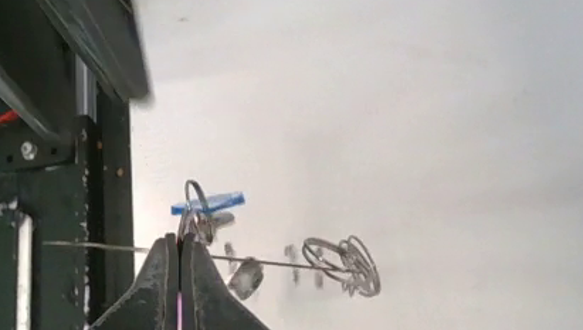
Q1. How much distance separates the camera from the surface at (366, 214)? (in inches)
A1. Approximately 17.4 in

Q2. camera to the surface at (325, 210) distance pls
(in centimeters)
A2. Approximately 44.5 cm

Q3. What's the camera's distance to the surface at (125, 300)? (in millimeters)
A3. Approximately 100 mm

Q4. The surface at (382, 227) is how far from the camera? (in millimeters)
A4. Approximately 437 mm

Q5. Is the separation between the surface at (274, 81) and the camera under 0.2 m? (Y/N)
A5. N

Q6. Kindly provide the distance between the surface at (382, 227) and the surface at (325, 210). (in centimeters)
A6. Approximately 4.0 cm

